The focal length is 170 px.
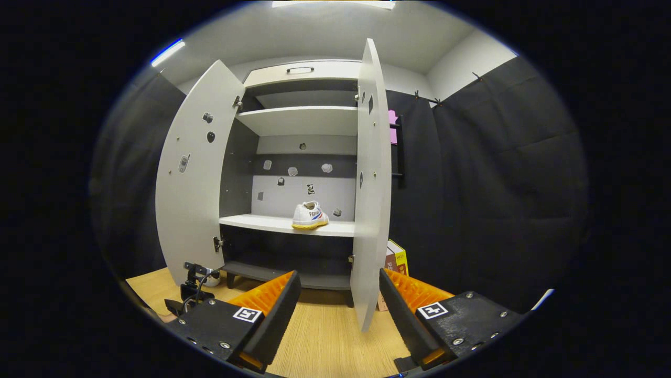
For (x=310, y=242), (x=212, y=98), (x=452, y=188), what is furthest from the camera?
(x=452, y=188)

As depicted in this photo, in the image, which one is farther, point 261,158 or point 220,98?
point 261,158

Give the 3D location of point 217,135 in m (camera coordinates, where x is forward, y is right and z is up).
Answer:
(0.424, -0.401, 0.221)

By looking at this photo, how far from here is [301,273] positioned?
0.51 m

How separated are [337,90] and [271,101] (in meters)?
0.34

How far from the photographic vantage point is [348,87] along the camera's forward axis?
589mm

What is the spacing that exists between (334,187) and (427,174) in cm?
61.2

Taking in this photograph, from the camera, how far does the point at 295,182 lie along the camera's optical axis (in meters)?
0.79

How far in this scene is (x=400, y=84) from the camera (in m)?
1.40

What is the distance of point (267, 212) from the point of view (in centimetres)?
78.4

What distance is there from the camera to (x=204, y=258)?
0.36 m

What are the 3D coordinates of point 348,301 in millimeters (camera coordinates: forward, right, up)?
(489, 46, -452)

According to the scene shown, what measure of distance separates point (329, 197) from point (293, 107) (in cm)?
48.4

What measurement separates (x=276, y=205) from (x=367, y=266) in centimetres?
64.2

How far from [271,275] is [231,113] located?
67.7cm

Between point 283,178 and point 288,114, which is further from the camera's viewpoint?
point 283,178

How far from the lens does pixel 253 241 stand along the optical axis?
2.332 ft

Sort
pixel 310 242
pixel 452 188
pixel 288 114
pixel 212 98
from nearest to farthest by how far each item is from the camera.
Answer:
pixel 212 98 < pixel 288 114 < pixel 310 242 < pixel 452 188

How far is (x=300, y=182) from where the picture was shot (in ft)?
2.61

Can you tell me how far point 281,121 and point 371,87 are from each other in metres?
0.48

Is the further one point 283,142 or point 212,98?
point 283,142

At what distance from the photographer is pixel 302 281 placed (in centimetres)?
45.0

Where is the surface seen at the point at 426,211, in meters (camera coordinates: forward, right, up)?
(0.911, 0.561, -0.128)
